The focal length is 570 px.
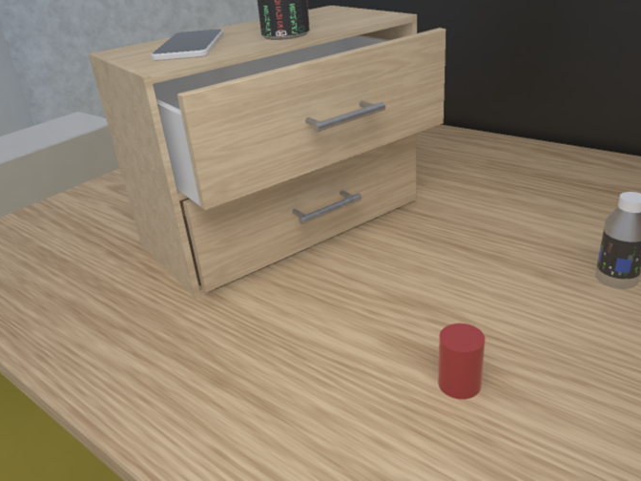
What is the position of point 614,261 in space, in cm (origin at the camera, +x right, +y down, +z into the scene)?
(36.4, 2.5, 70.8)

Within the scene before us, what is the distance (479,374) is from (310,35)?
47.9 cm

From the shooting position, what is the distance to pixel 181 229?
726mm

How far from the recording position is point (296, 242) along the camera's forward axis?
835 mm

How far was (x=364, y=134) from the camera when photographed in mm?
761

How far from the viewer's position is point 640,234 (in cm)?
68.2

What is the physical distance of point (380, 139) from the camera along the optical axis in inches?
30.76

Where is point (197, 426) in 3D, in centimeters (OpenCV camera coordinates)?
(-12.5, 19.0, 58.2)

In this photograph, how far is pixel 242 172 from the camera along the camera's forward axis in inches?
26.33

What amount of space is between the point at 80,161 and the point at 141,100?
117.1 cm

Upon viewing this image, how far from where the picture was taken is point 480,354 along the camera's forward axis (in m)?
0.561

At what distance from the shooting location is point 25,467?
1.610m

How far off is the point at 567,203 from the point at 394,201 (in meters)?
0.279

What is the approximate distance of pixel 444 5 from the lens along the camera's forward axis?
1.189 meters

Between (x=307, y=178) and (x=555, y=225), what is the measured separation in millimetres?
387

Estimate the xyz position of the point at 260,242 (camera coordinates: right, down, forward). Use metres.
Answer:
(-0.084, 0.003, 0.796)

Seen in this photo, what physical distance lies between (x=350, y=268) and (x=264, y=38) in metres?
0.337
